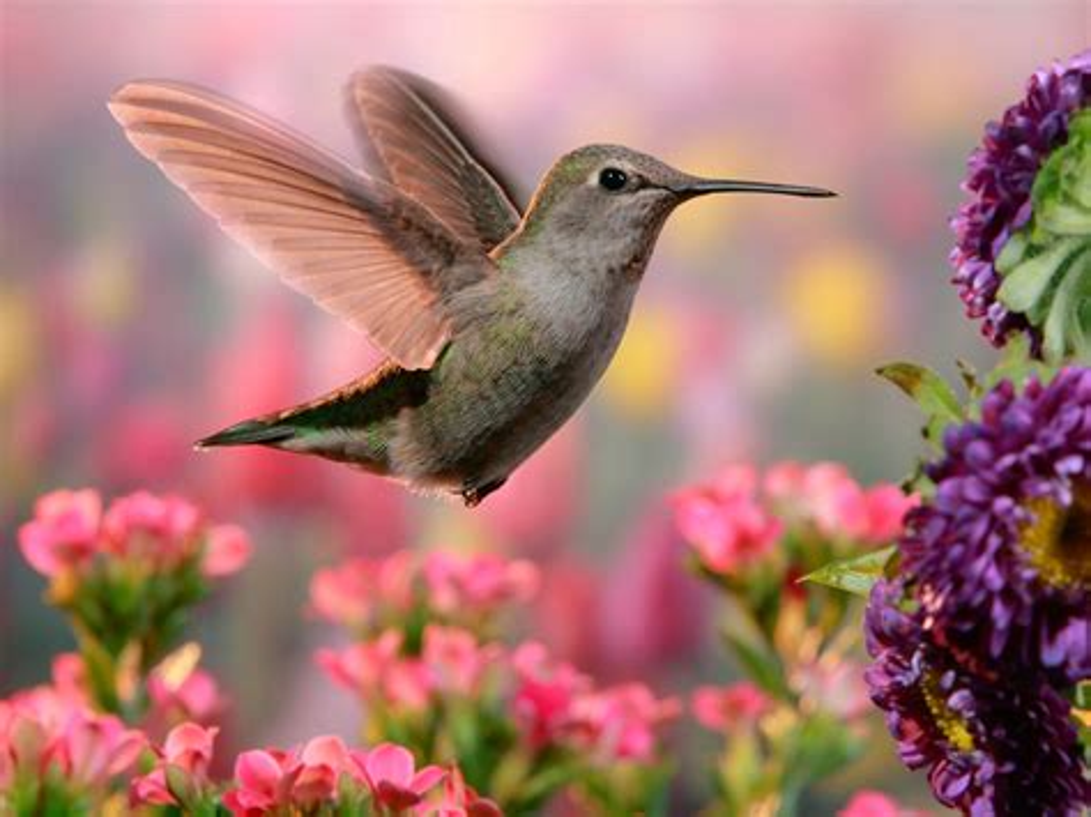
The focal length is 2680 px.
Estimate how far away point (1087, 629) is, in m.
0.243
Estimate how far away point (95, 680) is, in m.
0.390
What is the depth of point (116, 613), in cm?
39.8
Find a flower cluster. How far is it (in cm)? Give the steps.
Location: (783, 516)
Opposite edges: (677, 523), (912, 505)
Apparent size = √((912 - 677)² + (523 - 505)²) = 236 px
True size ≈ 3.6 cm
Depth = focal length · true size / apparent size = 2680 · 3.6 / 236 = 40.9 cm
